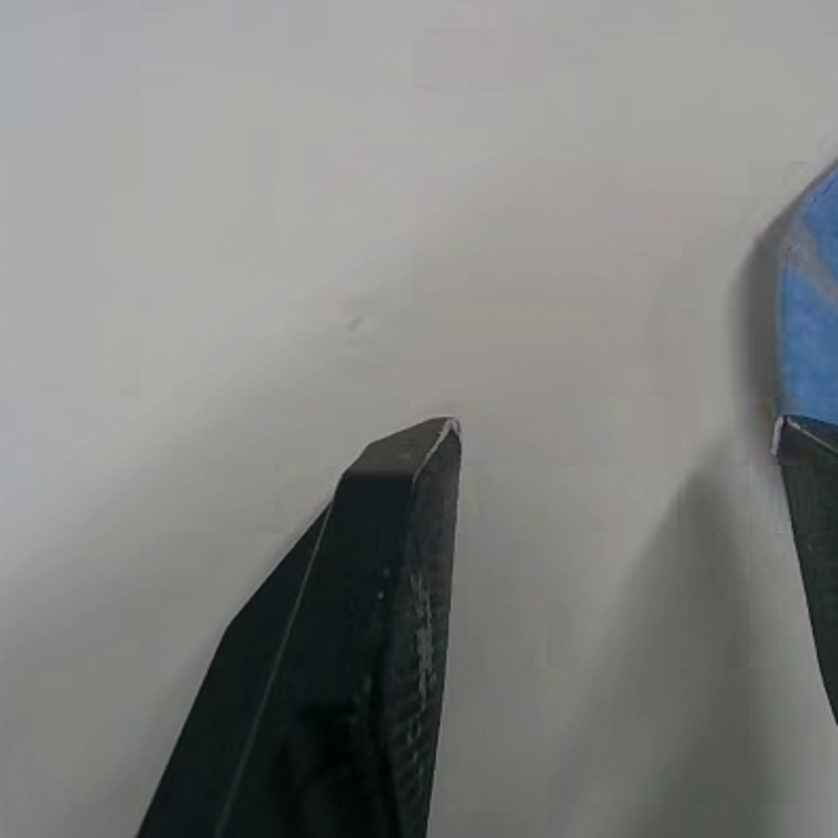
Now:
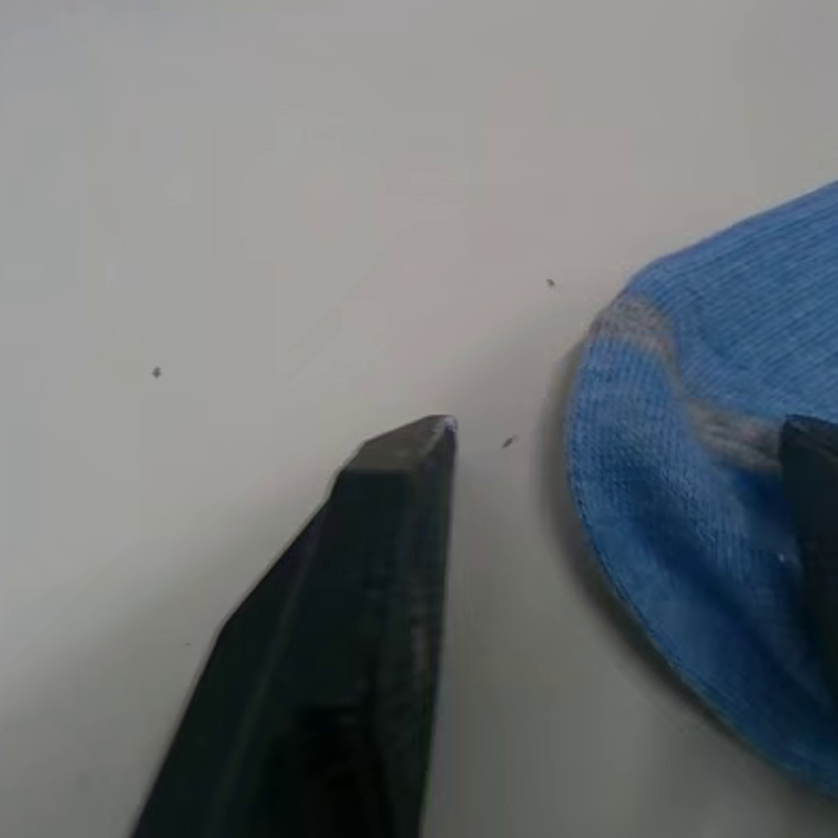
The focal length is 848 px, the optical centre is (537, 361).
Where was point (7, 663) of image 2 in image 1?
hidden
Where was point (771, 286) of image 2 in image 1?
out of view
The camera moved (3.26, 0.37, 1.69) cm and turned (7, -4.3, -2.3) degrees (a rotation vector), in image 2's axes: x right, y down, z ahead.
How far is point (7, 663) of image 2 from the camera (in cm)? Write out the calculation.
In image 1: hidden, so can't triangulate
Depth by eye ≈ 8.3 cm
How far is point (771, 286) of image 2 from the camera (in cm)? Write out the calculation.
In image 1: out of view, so can't triangulate
Depth by eye ≈ 12.3 cm
